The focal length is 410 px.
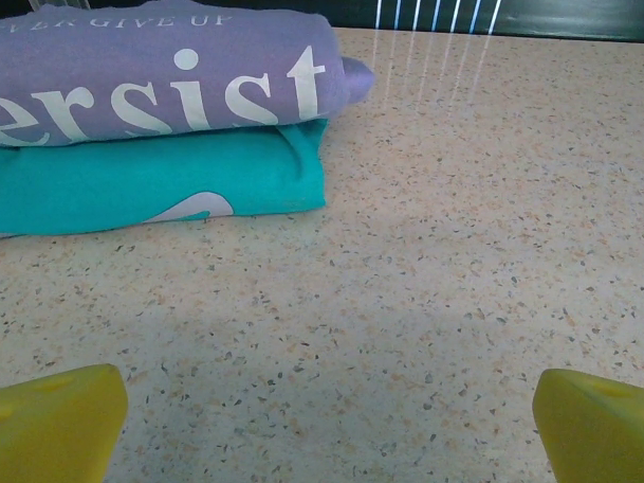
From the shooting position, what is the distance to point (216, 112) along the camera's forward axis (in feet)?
0.603

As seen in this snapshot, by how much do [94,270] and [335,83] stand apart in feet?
0.483

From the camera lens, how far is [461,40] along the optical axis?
15.10 inches

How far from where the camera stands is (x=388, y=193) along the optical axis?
0.793 feet

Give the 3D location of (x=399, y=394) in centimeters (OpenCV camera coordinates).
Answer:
(3.1, 6.1, 16.3)

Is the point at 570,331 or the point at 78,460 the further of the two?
the point at 570,331

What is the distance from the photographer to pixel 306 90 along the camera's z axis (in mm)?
181

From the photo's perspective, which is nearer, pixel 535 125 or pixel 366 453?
pixel 366 453

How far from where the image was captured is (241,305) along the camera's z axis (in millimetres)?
190

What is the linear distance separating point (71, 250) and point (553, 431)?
0.221 meters

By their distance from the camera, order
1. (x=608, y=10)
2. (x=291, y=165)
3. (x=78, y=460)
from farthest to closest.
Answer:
(x=608, y=10) > (x=291, y=165) > (x=78, y=460)

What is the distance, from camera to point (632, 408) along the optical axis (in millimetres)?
71

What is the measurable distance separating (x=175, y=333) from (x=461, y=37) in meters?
0.369

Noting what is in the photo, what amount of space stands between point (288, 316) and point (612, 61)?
373 millimetres

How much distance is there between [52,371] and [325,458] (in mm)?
117

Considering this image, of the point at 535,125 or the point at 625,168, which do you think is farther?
the point at 535,125

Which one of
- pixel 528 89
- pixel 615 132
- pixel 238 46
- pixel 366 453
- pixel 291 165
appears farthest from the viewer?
pixel 528 89

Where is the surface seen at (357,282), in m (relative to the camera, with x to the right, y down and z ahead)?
(0.017, 0.020, 0.199)

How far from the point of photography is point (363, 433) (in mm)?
153

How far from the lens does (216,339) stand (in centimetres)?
17.8

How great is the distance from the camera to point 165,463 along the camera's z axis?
0.479 feet

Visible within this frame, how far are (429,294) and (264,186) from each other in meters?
0.094

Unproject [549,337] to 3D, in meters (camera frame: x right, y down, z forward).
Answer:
(0.100, 0.042, 0.180)
